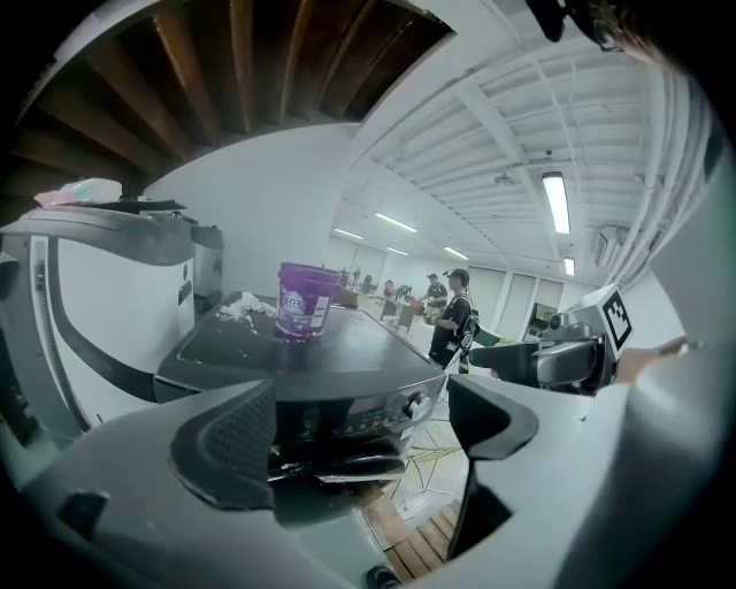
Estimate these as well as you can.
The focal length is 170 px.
**Can you tell me which is farther away, point (507, 359) or the knob at (415, 402)?**
The knob at (415, 402)

**the depth at point (345, 320)?**
646 mm

**Point (227, 333) is how far from the camera?**
317 mm

